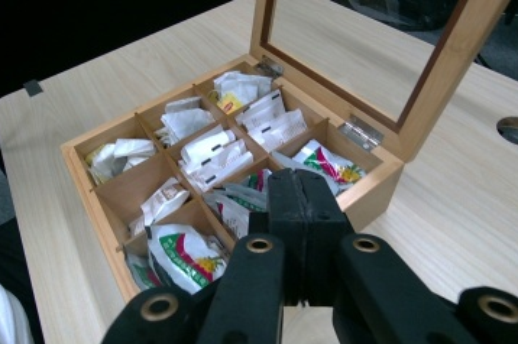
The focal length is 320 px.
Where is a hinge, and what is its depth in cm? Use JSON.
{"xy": [361, 133], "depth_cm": 28.0}
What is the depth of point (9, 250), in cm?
37.1
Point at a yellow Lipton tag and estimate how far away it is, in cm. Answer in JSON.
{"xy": [229, 103], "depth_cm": 34.0}
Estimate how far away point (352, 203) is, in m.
0.24
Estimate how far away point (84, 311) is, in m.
0.28
